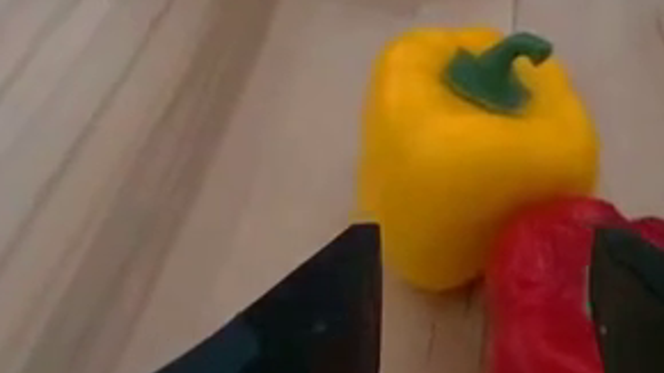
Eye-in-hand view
### Find the distance between the spot at pixel (147,124) and the camera.
A. 143.0 centimetres B. 29.9 centimetres C. 84.9 centimetres D. 50.4 centimetres
B

### Any idea how far the spot at pixel (10,250) is from the red pepper near (571,335)?
A. 30.6 centimetres B. 18.5 centimetres
B

### Please determine how far apart the spot at pixel (147,124) and the yellow pepper near (472,152) are.
A. 149.8 centimetres B. 69.4 centimetres C. 32.1 centimetres D. 14.9 centimetres
D

### The spot at pixel (291,35) is how far from the spot at pixel (211,72)?
A. 6.9 centimetres B. 4.3 centimetres
B

